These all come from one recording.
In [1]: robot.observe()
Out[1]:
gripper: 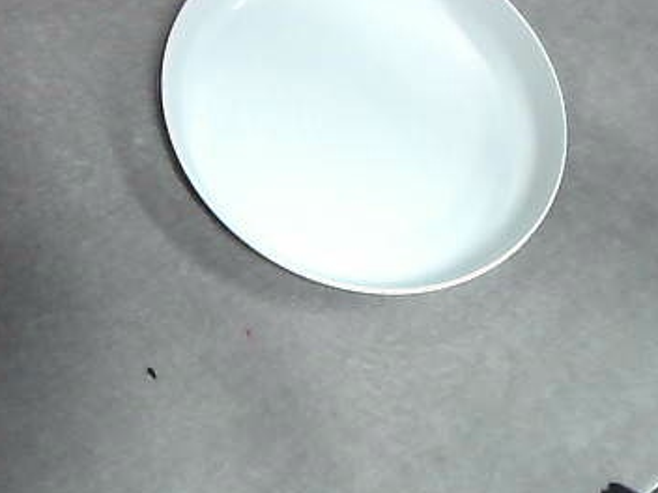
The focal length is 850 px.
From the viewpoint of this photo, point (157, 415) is 33.0 centimeters away.
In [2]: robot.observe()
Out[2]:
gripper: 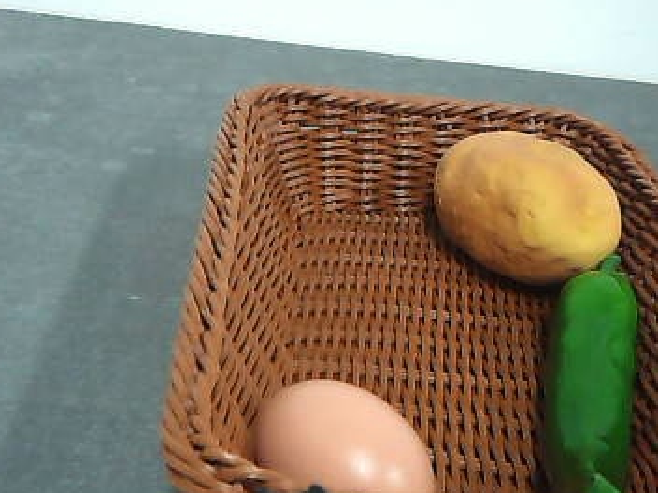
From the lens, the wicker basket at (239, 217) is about 31.7 centimeters away.
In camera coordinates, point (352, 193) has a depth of 44.0 centimeters.
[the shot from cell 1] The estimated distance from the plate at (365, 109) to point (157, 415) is 17.3 centimeters.
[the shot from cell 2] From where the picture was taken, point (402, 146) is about 44.1 centimeters away.
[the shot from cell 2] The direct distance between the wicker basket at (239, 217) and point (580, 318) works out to 13.3 centimeters.
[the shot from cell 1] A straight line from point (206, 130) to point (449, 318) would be 13.6 centimeters long.
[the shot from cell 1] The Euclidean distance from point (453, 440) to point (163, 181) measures 16.6 centimeters.
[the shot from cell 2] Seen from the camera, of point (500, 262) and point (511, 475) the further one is point (500, 262).
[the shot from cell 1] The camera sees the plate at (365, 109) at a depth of 40.4 centimeters.
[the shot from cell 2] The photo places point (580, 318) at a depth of 32.3 centimeters.
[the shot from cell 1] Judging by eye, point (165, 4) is 40.5 centimeters from the camera.
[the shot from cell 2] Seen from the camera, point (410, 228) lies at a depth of 43.2 centimeters.
